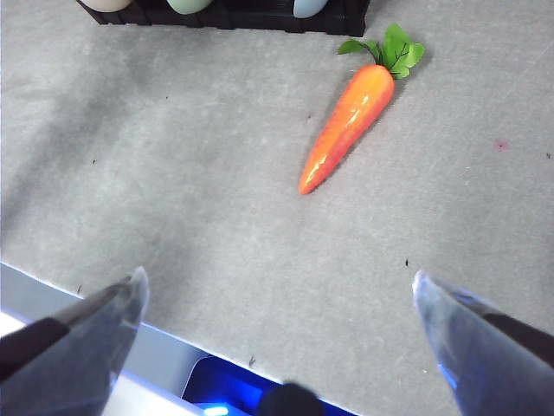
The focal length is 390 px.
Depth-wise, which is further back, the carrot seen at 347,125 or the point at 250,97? The point at 250,97
